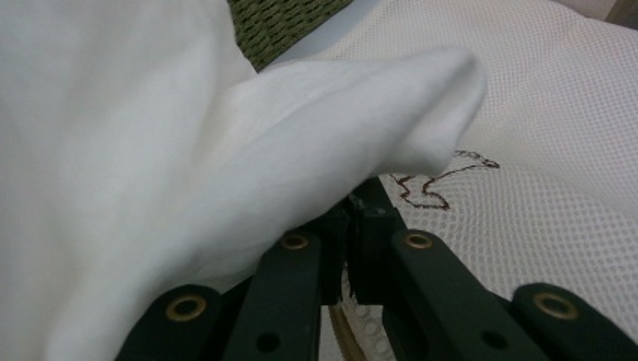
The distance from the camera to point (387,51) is 0.32 m.
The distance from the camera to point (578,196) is 0.19 m.
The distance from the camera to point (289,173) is 0.08 m.
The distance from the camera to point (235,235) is 0.07 m.
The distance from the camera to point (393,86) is 0.09 m.
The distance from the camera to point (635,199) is 0.20 m.
